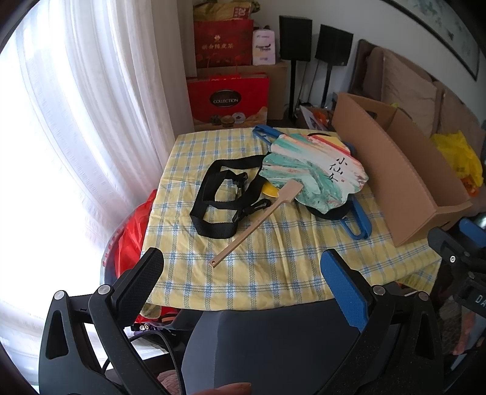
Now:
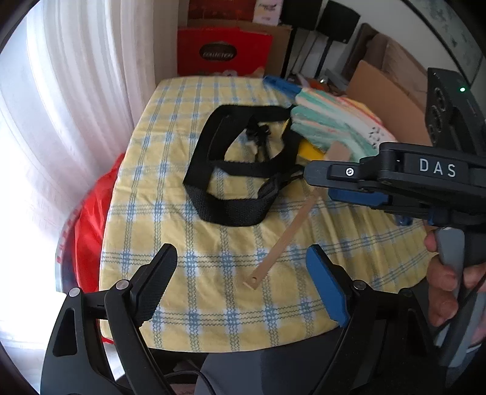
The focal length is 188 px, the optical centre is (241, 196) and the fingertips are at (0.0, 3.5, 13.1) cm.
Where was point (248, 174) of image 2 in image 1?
[228, 208]
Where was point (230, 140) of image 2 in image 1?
[216, 187]
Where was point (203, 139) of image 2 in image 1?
[202, 187]
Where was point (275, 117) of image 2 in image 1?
[254, 164]
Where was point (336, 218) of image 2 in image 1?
[285, 234]
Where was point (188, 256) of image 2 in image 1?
[190, 253]
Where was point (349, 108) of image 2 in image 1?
[318, 146]
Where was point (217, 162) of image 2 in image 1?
[208, 201]
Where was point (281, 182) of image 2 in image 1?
[240, 213]
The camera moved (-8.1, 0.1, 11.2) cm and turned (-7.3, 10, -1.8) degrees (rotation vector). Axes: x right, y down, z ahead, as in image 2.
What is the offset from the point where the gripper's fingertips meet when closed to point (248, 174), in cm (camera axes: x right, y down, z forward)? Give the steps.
In image 1: (228, 208)
Lens distortion: small
Corrected for the turn = (228, 208) rotated by (7.3, -10, 1.8) degrees = (194, 183)
Disparity in x = 194 - 248 = -54 px
Pixels from centre = 194 - 241 = -47 px
Depth = (focal length * move right - pixels from centre * move ahead) / disparity = (188 * (-8.1) - (-47) * 11.2) / (-54) = (-1522.8 - (-526.4)) / (-54) = -996.4 / (-54) = 18.5 cm
Right of the camera = (x - centre x) * depth / focal length = (248 - 241) * 18.5 / 188 = 0.7 cm
Down from the camera = (y - centre y) * depth / focal length = (174 - 196) * 18.5 / 188 = -2.2 cm
From the fingertips = (right, down, depth) - fingertips = (0.7, -2.2, 18.5) - (0.0, 3.5, 13.1) = (0.7, -5.7, 5.4) cm
Between the fingers? no
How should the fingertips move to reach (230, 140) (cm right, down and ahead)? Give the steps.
In image 1: (216, 187)
Lens distortion: small
Corrected for the turn = (216, 187) rotated by (7.3, -10, 1.8) degrees = (181, 160)
Disparity in x = 181 - 230 = -49 px
Pixels from centre = 181 - 241 = -60 px
Depth = (focal length * move right - pixels from centre * move ahead) / disparity = (188 * (-8.1) - (-60) * 11.2) / (-49) = (-1522.8 - (-672)) / (-49) = -850.8 / (-49) = 17.4 cm
Right of the camera = (x - centre x) * depth / focal length = (230 - 241) * 17.4 / 188 = -1.0 cm
Down from the camera = (y - centre y) * depth / focal length = (140 - 196) * 17.4 / 188 = -5.2 cm
From the fingertips = (right, down, depth) - fingertips = (-1.0, -5.2, 17.4) - (0.0, 3.5, 13.1) = (-1.0, -8.7, 4.3) cm
Between the fingers? no
